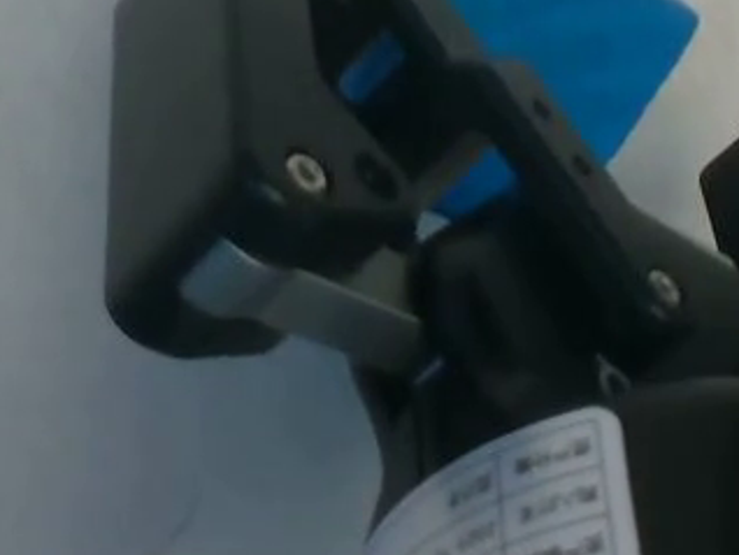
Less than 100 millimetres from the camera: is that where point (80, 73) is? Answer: no
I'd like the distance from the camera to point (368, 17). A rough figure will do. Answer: 179 millimetres
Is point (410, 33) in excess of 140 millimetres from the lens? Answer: yes
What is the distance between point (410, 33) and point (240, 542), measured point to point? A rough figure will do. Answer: 174 millimetres
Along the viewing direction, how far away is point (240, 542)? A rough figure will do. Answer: 320 millimetres
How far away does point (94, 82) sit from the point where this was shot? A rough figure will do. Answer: 253 millimetres
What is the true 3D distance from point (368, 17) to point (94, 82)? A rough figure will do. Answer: 89 millimetres
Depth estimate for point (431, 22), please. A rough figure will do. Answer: 173 millimetres
